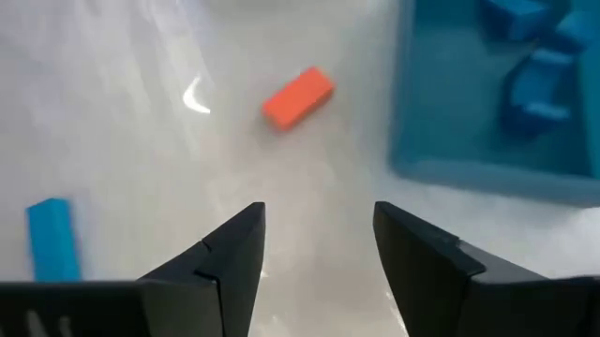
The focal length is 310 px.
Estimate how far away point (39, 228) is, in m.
0.22
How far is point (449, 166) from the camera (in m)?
0.19
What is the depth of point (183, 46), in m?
0.29
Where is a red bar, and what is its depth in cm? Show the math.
Position in the image: (298, 96)
Edges: (271, 119), (327, 77)
Size in the image = sqrt((327 - 271)^2 + (119 - 77)^2) = 70 px
Physical size ≈ 6.1 cm
Depth = focal length * physical size / size in the image = 310 * 6.1 / 70 = 27.0 cm
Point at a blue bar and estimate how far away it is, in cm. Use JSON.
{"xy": [48, 239], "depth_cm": 22.0}
